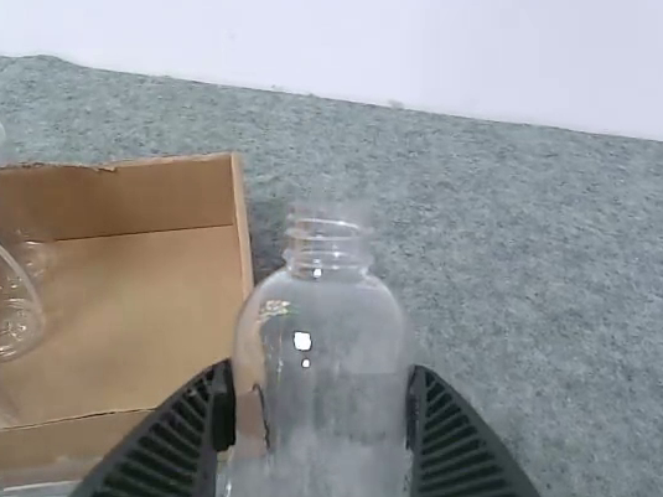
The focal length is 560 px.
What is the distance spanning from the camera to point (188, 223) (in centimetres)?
26.9

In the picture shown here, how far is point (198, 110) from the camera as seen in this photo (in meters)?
0.338

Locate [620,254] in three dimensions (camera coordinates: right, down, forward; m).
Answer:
(0.135, 0.003, 0.268)

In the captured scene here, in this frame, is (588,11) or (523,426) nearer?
(523,426)

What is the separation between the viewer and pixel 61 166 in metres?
0.240

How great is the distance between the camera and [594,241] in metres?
0.273

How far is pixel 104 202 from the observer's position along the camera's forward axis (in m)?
0.255

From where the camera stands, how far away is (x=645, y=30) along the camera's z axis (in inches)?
11.73

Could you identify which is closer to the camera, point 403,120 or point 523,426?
point 523,426

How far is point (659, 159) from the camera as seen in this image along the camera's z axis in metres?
0.315

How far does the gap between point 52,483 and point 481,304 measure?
0.180 meters

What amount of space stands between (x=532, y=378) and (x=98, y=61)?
32.4cm

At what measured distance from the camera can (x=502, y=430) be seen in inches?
8.25

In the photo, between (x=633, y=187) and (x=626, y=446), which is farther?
(x=633, y=187)

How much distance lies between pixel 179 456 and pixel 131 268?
17.4cm

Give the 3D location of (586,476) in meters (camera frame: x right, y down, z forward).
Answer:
(0.090, 0.080, 0.199)

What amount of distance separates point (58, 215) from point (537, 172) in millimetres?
241
